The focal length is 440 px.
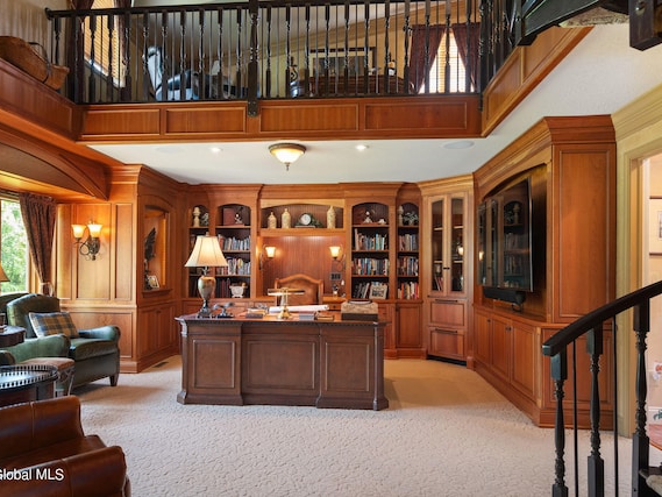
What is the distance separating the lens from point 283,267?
715cm

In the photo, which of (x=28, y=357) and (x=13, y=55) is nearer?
(x=13, y=55)

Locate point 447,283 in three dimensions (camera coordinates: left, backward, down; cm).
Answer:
(-162, -618, 49)

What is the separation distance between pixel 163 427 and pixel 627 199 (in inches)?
163

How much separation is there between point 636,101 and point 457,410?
2911mm

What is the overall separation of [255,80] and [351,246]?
3.17 metres

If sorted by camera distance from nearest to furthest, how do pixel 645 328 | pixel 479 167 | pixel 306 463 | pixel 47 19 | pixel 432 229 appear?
pixel 645 328
pixel 306 463
pixel 47 19
pixel 479 167
pixel 432 229

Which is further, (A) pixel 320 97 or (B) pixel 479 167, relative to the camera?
(B) pixel 479 167

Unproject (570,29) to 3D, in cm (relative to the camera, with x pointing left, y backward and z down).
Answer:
(-127, -236, -116)

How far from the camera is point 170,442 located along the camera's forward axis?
128 inches

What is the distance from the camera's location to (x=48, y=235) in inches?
207

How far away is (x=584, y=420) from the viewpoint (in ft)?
12.2

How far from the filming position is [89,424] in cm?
356

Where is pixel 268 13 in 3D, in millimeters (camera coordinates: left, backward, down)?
(596, -4136, -2226)

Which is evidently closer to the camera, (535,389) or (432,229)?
(535,389)

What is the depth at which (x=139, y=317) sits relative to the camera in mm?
5390

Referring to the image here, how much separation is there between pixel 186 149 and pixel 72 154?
4.25 ft

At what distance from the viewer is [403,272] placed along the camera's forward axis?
6.67m

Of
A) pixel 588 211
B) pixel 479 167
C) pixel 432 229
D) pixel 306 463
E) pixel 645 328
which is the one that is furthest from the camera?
pixel 432 229

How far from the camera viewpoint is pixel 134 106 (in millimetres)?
4143

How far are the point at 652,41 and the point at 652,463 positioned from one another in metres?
3.20

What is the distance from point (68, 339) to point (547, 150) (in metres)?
4.83

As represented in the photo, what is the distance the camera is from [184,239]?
21.9 ft
